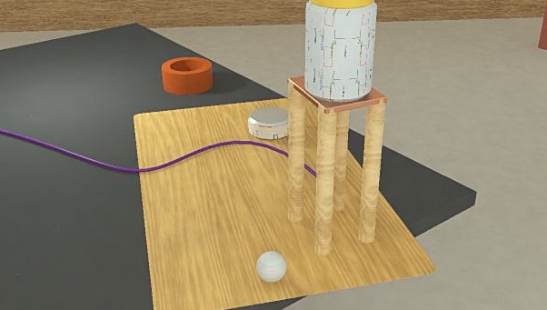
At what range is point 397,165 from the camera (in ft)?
3.536

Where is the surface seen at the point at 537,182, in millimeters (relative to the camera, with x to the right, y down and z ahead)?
(1041, 107, 2436)

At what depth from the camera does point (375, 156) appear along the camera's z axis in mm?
815

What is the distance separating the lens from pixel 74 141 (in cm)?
117.2

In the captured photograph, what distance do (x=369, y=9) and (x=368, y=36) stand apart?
0.032 metres

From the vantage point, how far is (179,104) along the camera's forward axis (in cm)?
132.3

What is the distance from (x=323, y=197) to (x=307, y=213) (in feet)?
0.464

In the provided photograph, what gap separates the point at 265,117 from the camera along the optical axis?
46.19 inches

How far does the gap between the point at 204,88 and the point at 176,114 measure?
132 mm

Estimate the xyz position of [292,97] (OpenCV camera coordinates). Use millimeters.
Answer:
(25, -78, 835)

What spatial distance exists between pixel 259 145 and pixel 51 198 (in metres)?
0.374

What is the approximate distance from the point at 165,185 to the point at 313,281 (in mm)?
336

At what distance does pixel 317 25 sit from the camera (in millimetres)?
727

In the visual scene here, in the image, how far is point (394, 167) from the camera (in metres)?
1.072

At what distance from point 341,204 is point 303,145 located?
0.433 ft

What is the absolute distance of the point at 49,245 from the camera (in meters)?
0.883

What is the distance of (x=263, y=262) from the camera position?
2.592 ft

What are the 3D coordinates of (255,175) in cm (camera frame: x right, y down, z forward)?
(-3.0, 3.5, 105.1)
